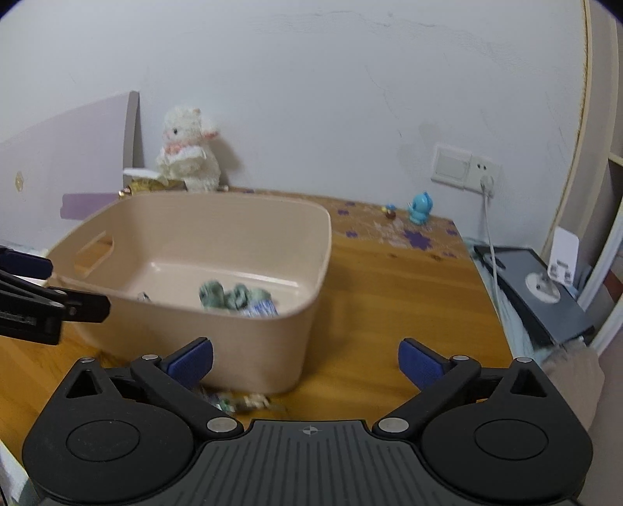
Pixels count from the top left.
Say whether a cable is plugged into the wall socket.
Yes, one is plugged in.
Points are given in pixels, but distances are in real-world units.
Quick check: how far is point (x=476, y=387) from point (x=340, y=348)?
The distance is about 0.239 meters.
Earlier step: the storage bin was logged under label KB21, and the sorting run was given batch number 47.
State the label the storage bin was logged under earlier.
The storage bin was logged under label KB21.
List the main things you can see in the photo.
Plastic bin, wooden table, plush toy, wall socket, small figurine, gripper
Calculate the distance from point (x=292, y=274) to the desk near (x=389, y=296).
Estimated: 0.138 meters.
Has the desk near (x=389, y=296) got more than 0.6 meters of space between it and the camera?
No
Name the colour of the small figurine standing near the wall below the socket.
The small figurine is blue.
